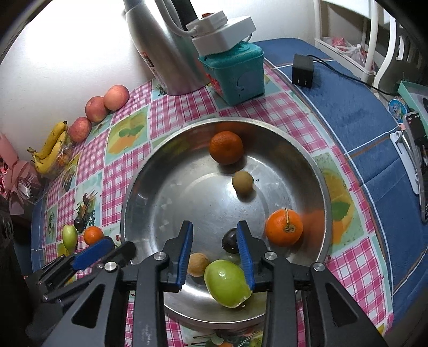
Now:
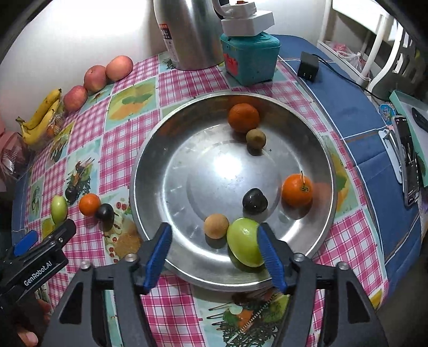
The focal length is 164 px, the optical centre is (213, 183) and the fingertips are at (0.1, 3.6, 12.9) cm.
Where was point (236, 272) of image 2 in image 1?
[217, 311]
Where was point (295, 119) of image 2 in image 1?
[283, 142]
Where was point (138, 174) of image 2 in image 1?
[127, 213]
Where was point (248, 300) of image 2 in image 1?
[229, 334]
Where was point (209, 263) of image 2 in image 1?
[191, 299]
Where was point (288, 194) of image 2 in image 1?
[271, 234]
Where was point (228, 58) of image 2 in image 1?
[211, 79]
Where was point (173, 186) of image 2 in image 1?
[162, 223]
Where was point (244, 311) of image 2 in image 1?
[225, 343]
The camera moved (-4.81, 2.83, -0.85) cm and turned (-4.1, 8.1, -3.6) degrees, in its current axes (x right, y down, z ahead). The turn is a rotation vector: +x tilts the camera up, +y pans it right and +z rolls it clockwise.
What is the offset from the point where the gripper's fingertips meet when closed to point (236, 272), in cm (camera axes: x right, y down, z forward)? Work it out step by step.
In image 1: (217, 311)
Lens distortion: too large to triangulate
Depth ≈ 14.9 cm
Right of the camera ≈ 2.4 cm
Down from the camera ≈ 9.2 cm
From the fingertips = (right, down, depth) - fingertips = (2.4, 9.2, 14.9) - (0.1, 3.6, 12.9) = (2.3, 5.6, 2.0) cm
Would closing now pinch that exact spot? no
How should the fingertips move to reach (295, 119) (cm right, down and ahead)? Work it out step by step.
In image 1: (283, 142)
Lens distortion: too large to triangulate
Depth ≈ 17.8 cm
Right of the camera ≈ 10.4 cm
Down from the camera ≈ -8.1 cm
From the fingertips = (right, down, depth) - fingertips = (10.4, -8.1, 17.8) - (0.1, 3.6, 12.9) = (10.3, -11.7, 4.9) cm
Would closing now pinch that exact spot? no
